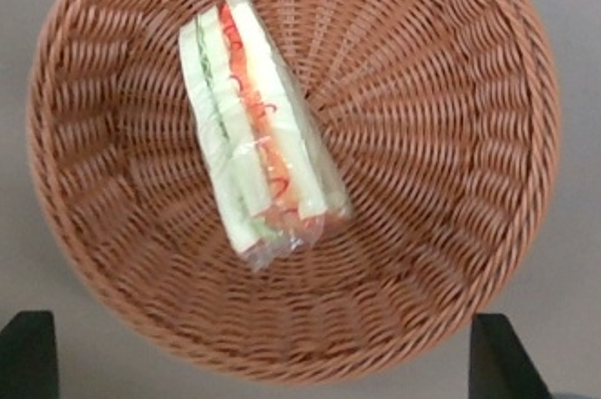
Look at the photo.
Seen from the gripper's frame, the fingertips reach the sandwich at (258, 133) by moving 2 cm to the left, 1 cm up and 18 cm forward.
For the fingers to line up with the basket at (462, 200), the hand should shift 10 cm to the right.
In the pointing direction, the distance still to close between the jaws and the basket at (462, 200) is 26 cm.
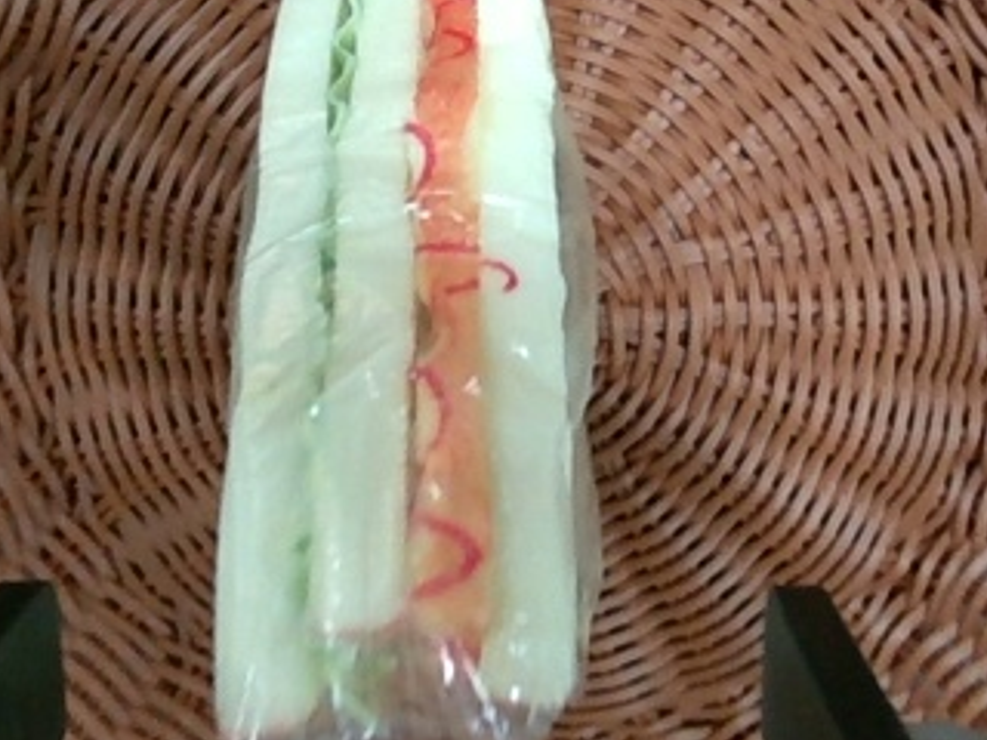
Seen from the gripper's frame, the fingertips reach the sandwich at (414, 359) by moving 0 cm to the left, 3 cm up and 1 cm forward.
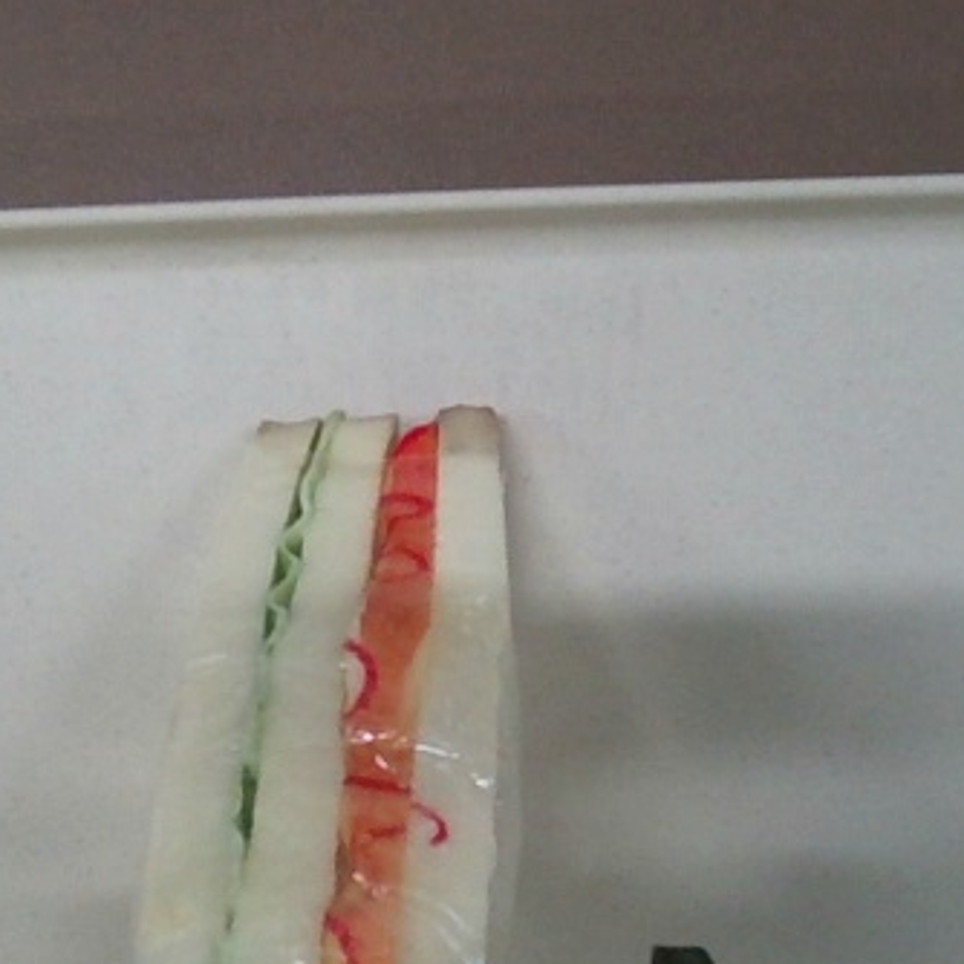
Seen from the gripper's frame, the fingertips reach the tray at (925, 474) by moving 11 cm to the right, 7 cm up and 6 cm forward.
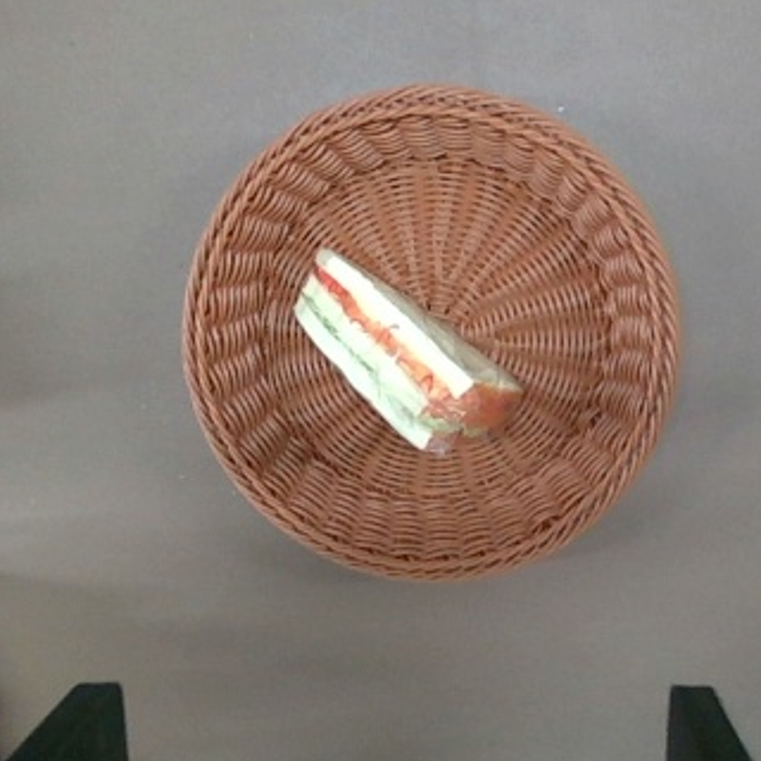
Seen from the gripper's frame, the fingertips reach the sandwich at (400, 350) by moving 2 cm to the left, 3 cm up and 34 cm forward.
